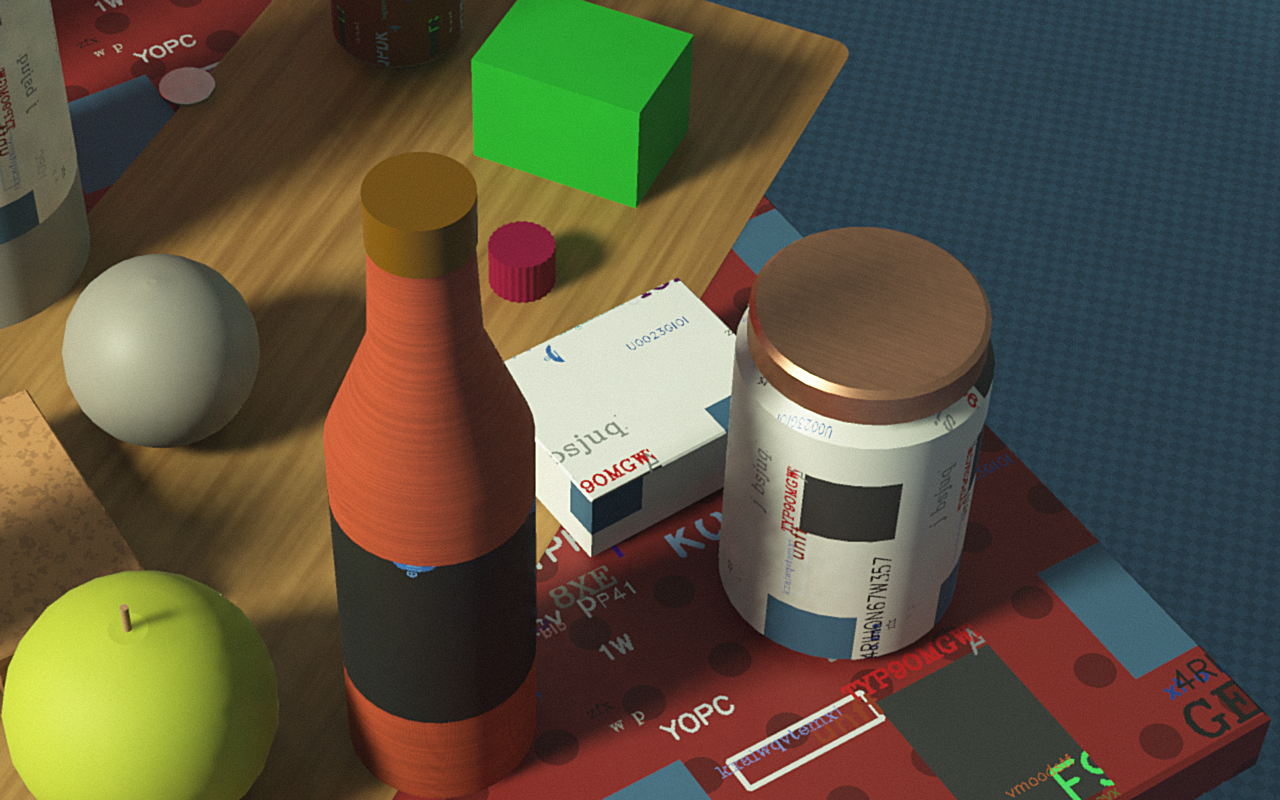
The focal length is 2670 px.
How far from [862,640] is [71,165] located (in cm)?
33.4

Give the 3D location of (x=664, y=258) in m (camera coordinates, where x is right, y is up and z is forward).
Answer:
(0.009, 0.053, 1.004)

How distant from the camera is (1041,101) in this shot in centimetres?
220.5

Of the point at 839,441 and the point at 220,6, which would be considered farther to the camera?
the point at 220,6

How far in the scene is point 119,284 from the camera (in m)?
0.895

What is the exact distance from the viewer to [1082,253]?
208.4cm

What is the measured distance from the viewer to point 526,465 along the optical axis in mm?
749

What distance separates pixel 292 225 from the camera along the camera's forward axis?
1010mm

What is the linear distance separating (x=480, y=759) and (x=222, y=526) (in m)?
0.142

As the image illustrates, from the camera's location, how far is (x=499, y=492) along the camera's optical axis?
741 mm

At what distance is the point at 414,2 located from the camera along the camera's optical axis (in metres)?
1.045

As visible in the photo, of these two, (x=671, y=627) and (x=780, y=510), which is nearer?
(x=780, y=510)

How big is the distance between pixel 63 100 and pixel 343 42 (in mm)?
157

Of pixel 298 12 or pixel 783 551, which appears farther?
pixel 298 12

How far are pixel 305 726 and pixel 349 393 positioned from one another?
6.38 inches

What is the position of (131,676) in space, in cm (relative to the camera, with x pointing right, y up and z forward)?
(-14.7, -8.0, 77.4)

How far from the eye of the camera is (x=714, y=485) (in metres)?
0.922
